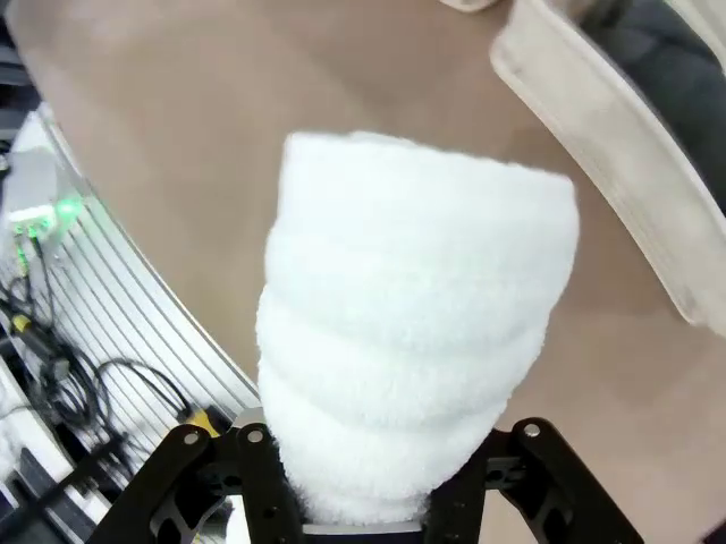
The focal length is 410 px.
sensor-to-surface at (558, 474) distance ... 8.4 cm
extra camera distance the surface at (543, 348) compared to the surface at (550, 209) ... 21.7 cm
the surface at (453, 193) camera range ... 7.1 cm
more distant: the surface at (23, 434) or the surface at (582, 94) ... the surface at (23, 434)
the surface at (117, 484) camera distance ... 58.9 cm
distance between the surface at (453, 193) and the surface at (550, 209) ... 2.3 cm
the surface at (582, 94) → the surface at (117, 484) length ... 83.9 cm
